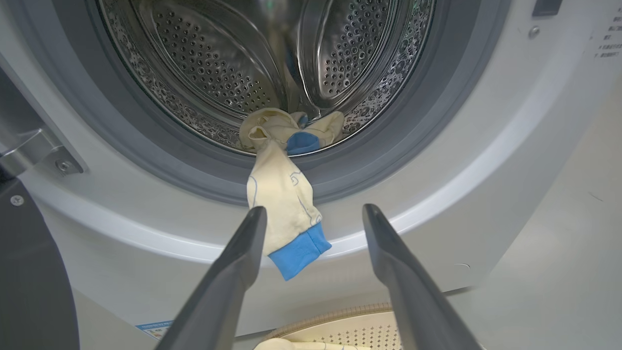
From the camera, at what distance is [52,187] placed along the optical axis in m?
0.191

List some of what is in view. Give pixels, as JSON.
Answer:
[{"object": "blue cuff", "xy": [300, 251]}]

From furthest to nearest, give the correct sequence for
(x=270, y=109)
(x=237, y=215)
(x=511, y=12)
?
(x=270, y=109) → (x=237, y=215) → (x=511, y=12)

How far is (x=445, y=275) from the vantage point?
13.78 inches

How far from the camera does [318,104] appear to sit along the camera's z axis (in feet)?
1.790

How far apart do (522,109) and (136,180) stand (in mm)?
340

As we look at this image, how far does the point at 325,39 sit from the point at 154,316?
53.9cm

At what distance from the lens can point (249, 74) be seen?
1.664ft

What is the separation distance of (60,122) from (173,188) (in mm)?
90

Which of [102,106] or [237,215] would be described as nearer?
[102,106]

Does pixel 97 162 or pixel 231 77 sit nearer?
pixel 97 162

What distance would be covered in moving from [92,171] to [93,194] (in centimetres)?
2.3

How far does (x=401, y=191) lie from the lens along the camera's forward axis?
24.2cm

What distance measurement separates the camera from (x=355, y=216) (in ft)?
0.815

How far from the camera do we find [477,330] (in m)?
0.430

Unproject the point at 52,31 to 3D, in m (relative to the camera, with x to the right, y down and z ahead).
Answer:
(-0.157, -0.088, 0.141)

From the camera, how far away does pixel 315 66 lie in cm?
50.9

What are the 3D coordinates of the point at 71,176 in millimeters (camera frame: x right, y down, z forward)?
(-196, 1, 193)
